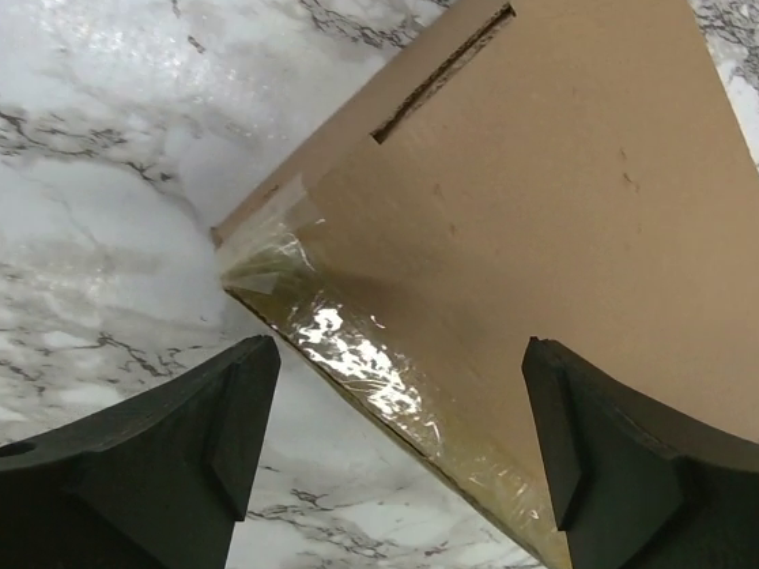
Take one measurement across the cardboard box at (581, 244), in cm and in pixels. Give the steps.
Physical span ≈ 17.9 cm
Opposite edges: (389, 426), (728, 106)
Span in pixels = √((728 - 389)² + (426 - 106)²) = 466 px
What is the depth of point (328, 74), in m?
0.21
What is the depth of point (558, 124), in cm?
18.1
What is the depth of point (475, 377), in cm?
19.6
